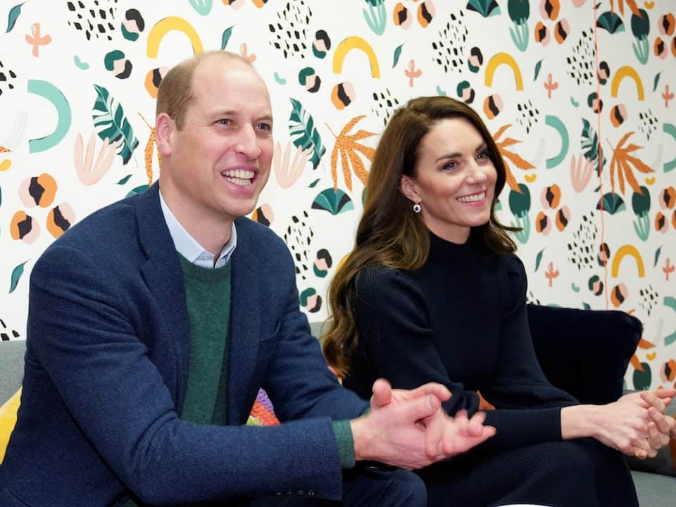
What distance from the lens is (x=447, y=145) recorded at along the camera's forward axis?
219 centimetres

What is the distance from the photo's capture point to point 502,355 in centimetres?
225

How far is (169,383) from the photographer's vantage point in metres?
1.41

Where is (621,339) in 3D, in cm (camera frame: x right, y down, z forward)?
(82, 25, 234)

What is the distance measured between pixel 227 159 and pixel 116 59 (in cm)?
96

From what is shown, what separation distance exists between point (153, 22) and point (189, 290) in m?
1.17

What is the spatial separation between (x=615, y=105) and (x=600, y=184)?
15.2 inches

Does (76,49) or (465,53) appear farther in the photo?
(465,53)

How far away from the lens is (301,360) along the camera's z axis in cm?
165

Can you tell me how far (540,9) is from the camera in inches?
134

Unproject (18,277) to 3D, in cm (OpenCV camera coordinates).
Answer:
(-85, 6, 218)

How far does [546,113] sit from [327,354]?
5.89 feet

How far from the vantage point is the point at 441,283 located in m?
2.16

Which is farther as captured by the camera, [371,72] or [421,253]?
[371,72]

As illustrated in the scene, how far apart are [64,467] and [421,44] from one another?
2.16 meters

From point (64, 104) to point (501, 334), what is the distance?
1350 millimetres

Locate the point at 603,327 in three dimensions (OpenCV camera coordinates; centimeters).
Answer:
(78, 22, 238)

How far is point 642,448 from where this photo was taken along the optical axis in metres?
1.84

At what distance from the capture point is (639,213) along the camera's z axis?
151 inches

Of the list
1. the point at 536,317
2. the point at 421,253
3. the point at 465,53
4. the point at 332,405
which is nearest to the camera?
the point at 332,405

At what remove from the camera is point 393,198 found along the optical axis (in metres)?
2.21

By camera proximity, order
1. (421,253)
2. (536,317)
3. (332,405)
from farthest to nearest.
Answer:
1. (536,317)
2. (421,253)
3. (332,405)
